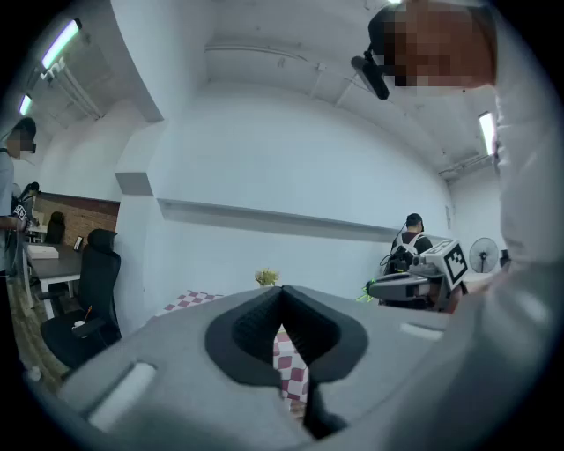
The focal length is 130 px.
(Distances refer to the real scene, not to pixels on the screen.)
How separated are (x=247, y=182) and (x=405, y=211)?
6.398ft

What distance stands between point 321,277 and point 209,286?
1.002m

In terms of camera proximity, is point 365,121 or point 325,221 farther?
point 365,121

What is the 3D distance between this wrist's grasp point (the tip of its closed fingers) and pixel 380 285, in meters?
0.178

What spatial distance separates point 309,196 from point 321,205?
0.124m

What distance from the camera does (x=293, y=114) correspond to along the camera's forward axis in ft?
3.932

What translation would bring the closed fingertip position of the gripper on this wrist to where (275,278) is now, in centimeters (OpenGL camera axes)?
(-5.5, -30.2, -71.3)

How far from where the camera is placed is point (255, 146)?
104.8 cm

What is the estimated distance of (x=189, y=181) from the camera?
0.895 meters

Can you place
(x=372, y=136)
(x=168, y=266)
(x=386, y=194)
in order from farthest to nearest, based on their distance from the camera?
1. (x=372, y=136)
2. (x=386, y=194)
3. (x=168, y=266)

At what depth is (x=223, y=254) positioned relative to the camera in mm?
1033

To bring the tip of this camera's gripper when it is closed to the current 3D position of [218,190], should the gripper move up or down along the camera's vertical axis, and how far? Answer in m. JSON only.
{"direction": "up", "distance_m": 0.307}

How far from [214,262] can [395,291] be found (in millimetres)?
1146

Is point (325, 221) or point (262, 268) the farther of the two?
point (325, 221)

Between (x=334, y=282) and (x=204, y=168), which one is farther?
(x=334, y=282)

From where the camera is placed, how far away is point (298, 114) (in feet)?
3.971

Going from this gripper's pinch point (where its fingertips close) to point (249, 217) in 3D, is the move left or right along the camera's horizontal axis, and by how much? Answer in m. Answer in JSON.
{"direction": "left", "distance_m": 0.289}

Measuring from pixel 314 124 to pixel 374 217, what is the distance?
1188 millimetres

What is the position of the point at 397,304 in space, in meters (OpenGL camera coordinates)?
(0.201, -0.142, -0.170)

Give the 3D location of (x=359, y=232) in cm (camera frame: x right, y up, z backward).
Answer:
(85.3, -9.0, -134.9)

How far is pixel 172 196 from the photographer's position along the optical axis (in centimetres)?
85.1

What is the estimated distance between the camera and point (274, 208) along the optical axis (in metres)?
1.010

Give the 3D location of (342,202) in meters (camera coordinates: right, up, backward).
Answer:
(0.548, 0.202, -1.155)

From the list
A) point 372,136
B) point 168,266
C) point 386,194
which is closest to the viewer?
point 168,266

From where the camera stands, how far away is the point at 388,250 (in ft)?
4.671

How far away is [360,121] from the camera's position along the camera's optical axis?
145.5 cm

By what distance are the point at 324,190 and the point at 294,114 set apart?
0.936 metres
